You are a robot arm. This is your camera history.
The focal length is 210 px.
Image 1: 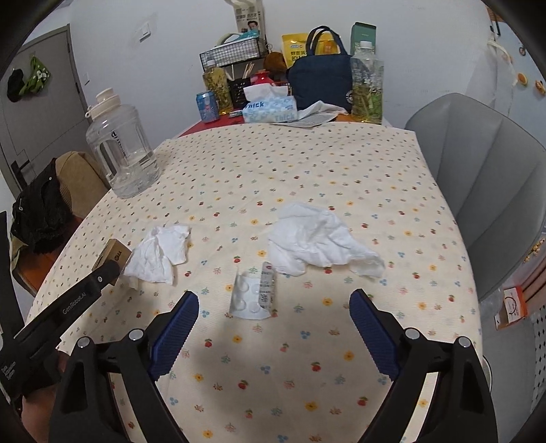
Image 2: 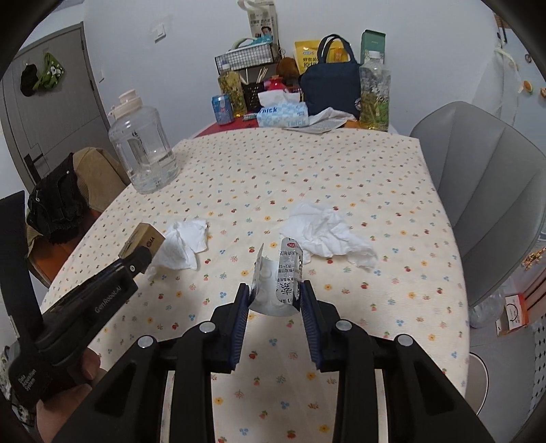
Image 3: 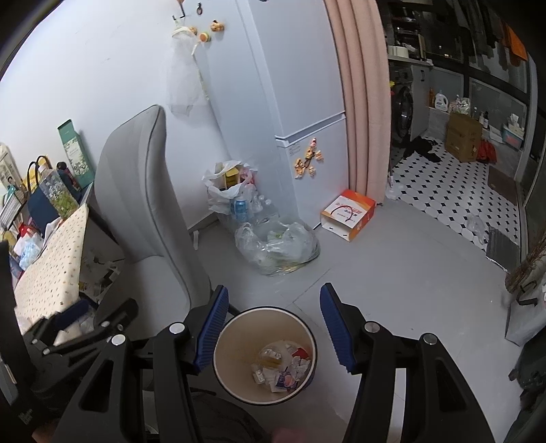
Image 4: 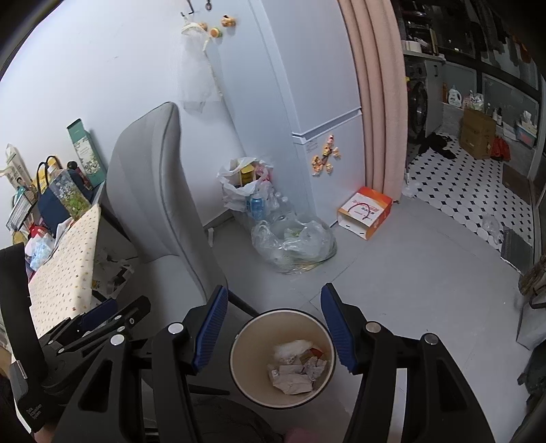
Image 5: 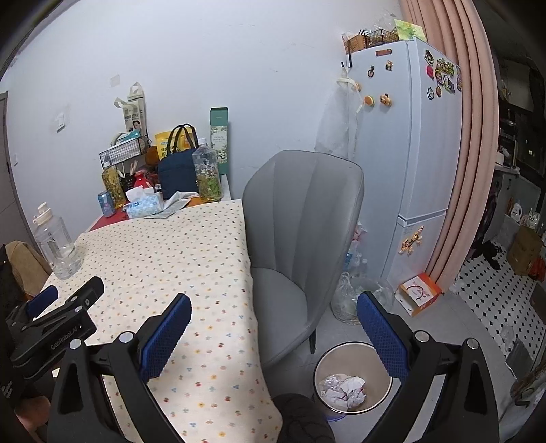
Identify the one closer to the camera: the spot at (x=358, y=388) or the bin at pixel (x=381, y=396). the bin at pixel (x=381, y=396)
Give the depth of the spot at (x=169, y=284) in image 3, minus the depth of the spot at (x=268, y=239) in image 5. -0.243 m
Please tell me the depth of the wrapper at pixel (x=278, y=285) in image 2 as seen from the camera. 0.127 m
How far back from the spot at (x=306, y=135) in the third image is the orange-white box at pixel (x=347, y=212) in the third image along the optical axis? 0.264 m
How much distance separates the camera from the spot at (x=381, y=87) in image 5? 0.713 m
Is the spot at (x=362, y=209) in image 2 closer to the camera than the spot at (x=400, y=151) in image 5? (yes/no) yes
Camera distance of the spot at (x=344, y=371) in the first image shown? 0.123 m
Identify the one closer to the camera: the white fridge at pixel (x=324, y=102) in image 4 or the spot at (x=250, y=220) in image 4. the white fridge at pixel (x=324, y=102) in image 4
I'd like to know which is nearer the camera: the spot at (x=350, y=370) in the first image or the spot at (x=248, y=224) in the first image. the spot at (x=350, y=370) in the first image
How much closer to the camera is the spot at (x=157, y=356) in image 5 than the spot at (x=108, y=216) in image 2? 0.300 m
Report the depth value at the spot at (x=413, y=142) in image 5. 0.673 m
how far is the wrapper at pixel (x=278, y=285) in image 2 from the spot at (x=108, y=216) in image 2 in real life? 0.450 m
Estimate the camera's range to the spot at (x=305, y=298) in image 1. 0.172 m
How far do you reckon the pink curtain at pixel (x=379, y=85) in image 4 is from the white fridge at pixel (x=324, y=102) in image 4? 0.303 m
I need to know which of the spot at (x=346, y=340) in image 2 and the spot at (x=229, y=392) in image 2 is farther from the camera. the spot at (x=229, y=392) in image 2
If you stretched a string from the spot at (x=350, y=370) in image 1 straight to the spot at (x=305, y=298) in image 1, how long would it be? 0.073 m
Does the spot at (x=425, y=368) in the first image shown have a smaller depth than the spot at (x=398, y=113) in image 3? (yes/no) yes
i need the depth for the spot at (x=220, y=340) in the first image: 0.154 m
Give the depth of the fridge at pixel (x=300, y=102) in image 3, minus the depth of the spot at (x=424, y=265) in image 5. -0.423 m
